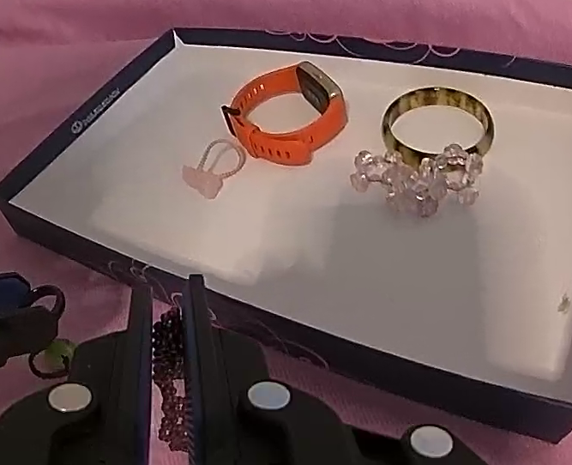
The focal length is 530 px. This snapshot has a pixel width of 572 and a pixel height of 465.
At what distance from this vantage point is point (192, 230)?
257 mm

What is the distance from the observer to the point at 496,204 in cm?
23.5

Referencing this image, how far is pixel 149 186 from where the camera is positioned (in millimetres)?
283

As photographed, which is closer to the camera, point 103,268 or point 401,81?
point 103,268

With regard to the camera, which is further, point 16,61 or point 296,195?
point 16,61

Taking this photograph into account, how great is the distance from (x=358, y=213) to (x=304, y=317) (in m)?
0.059

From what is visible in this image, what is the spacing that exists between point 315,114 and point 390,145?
5.8 centimetres

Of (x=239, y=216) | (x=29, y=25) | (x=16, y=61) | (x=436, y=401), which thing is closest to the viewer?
(x=436, y=401)

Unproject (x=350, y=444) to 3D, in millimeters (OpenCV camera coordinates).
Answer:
(10, 30, 70)

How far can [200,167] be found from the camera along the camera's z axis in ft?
0.939

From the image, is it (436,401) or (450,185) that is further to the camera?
(450,185)

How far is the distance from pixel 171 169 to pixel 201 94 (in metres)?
0.071

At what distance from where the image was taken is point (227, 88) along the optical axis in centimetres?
33.1

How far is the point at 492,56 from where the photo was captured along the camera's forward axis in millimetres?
263

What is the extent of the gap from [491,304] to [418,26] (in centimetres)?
20.9

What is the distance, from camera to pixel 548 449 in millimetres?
160

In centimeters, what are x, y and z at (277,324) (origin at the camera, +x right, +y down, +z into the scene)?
(-0.2, 3.3, 18.7)

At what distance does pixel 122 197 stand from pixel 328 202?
11.3cm

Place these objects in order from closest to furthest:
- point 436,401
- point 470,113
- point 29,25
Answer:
point 436,401 < point 470,113 < point 29,25

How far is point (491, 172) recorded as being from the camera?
248mm

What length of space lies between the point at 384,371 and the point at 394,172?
0.352ft

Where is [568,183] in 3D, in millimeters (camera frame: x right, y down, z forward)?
(142, -19, 234)

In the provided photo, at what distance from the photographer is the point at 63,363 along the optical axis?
0.206 m
